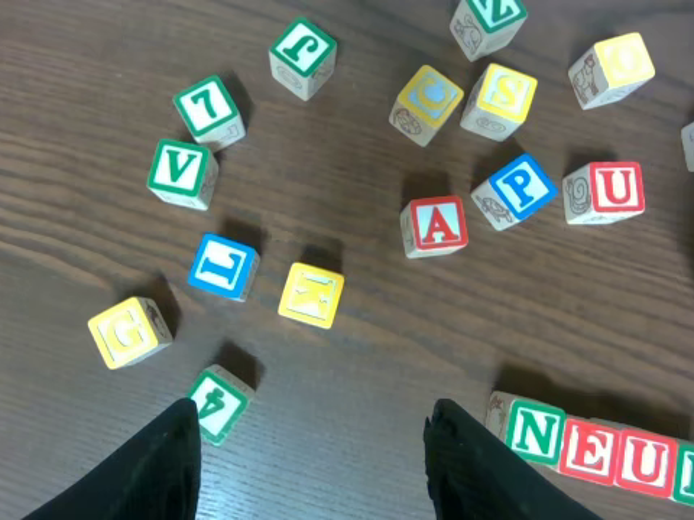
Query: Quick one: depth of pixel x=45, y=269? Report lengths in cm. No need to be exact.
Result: Approximately 27 centimetres
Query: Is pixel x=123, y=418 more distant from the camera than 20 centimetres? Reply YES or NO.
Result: YES
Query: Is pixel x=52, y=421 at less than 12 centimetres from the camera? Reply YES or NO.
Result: NO
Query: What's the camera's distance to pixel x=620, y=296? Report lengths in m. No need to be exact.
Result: Approximately 0.30 metres
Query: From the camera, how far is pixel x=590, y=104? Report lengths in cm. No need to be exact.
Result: Approximately 31 centimetres
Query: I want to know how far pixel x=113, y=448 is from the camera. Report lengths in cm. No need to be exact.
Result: Approximately 26 centimetres
